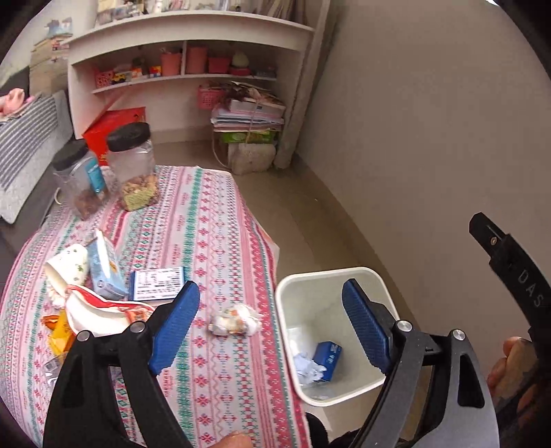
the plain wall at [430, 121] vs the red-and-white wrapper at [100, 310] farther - the plain wall
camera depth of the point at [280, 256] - 28.5 in
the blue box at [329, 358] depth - 17.2 in
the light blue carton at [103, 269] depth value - 9.3 in
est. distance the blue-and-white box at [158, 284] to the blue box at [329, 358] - 16.6 in
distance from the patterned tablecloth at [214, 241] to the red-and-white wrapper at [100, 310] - 9.4 in
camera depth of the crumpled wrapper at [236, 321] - 10.1 in
